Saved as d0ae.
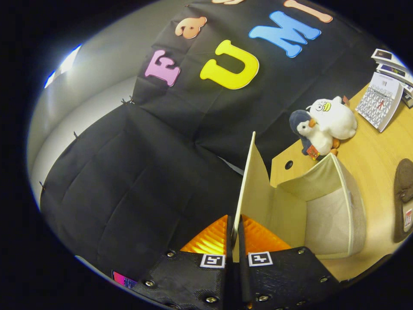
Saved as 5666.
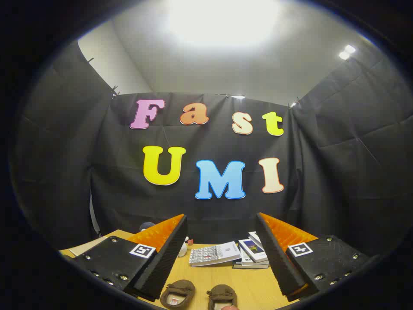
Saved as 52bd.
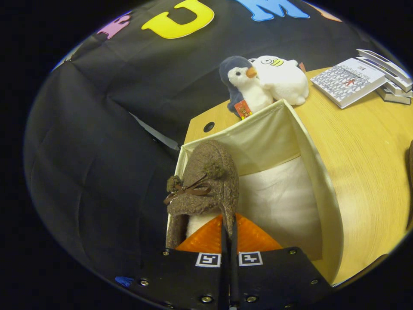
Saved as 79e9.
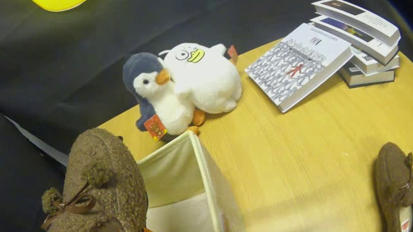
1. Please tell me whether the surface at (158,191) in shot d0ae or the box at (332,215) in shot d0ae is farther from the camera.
The surface at (158,191) in shot d0ae.
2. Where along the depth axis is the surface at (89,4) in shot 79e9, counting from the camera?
20.9 inches.
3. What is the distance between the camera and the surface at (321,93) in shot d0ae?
19.3 inches.
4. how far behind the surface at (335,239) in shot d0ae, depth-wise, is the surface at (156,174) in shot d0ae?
26.0 inches.
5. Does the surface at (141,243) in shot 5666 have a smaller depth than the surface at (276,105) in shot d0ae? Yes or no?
Yes.
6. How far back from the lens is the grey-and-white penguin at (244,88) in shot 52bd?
12.1 inches.
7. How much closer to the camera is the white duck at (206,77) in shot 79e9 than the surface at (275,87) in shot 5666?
60.9 inches.
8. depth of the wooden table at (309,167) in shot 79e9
13.3 inches.
